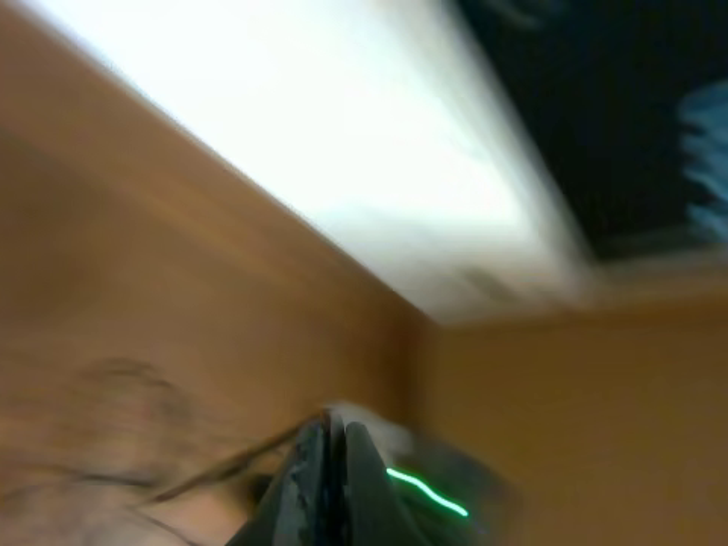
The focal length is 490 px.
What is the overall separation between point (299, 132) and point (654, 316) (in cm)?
78.3

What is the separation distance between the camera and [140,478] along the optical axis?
22.45 inches

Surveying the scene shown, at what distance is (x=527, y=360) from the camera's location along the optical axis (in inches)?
43.56

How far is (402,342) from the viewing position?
1.13m

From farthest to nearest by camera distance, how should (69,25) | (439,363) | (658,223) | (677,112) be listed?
(439,363)
(658,223)
(677,112)
(69,25)

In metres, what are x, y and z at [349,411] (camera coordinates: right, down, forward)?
(-0.028, 0.262, 0.927)

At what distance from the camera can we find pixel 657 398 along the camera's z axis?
927 millimetres

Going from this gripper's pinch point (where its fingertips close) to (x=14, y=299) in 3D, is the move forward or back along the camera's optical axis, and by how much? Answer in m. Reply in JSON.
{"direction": "forward", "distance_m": 0.397}

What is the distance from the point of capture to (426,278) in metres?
1.04

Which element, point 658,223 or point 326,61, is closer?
point 326,61

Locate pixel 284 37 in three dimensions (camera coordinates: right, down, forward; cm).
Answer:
(-9.0, -26.5, 54.9)

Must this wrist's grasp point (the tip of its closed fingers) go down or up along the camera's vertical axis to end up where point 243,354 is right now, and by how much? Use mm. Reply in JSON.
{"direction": "down", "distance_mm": 89}

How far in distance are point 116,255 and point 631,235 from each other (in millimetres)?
832

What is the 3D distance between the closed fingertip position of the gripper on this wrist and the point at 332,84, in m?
0.57

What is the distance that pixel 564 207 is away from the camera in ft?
2.69

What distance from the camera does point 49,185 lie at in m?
0.54

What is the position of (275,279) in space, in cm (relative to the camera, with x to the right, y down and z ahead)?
(-14.9, 1.2, 82.2)

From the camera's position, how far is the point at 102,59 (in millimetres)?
608

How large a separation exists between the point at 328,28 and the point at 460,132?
219 millimetres

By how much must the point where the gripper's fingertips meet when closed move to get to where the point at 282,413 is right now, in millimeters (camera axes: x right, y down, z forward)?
(-126, 191, 688)

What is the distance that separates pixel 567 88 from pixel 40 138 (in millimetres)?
634

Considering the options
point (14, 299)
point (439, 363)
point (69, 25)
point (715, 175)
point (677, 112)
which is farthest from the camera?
point (439, 363)

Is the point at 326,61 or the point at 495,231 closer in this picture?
the point at 326,61

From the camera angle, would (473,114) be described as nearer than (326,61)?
No

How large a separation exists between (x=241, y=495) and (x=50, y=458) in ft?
0.90

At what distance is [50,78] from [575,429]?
1.04m

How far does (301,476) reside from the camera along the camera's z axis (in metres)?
0.07
